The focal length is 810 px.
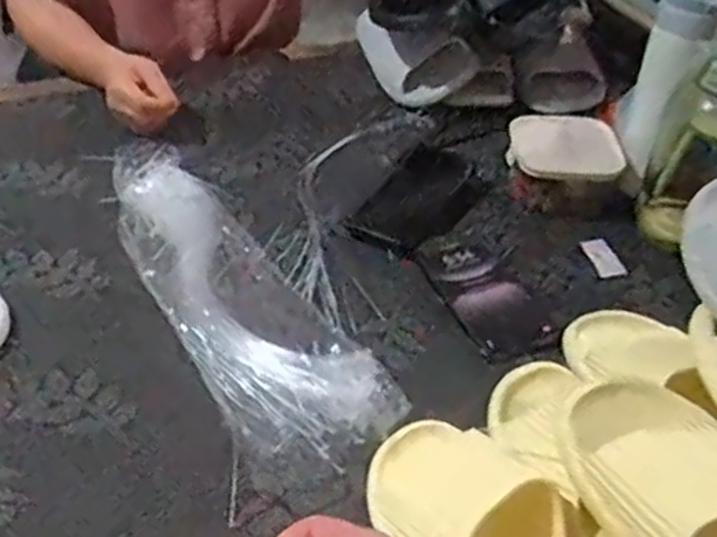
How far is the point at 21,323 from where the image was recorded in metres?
0.707

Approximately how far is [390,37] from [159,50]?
1.124 feet

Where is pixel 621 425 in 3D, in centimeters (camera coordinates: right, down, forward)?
(17.3, 10.3, 53.5)

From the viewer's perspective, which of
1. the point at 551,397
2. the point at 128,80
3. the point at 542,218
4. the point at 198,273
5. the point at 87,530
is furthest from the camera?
the point at 128,80

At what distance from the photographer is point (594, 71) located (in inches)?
41.14

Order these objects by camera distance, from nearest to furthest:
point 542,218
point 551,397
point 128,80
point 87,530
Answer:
point 87,530, point 551,397, point 542,218, point 128,80

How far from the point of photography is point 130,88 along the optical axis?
0.912 meters

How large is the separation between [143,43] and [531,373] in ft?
2.481

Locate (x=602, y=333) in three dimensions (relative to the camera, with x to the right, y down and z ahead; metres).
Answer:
(0.206, 0.055, 0.688)

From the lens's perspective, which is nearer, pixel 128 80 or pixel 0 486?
pixel 0 486

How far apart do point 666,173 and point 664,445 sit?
387 mm

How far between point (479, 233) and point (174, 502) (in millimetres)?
390

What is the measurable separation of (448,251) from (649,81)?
27.5cm

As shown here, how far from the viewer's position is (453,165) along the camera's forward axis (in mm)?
897

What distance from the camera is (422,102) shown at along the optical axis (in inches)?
39.59

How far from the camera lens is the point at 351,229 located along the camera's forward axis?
82.2cm

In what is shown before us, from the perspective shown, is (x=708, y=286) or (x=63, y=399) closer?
(x=708, y=286)

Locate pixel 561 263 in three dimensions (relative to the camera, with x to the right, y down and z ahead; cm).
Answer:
(19.8, -0.5, 79.7)

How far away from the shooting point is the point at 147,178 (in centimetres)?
83.0

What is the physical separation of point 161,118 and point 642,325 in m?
0.547

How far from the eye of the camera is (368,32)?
3.325 feet

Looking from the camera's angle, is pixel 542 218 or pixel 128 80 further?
pixel 128 80

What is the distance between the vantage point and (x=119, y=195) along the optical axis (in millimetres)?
806
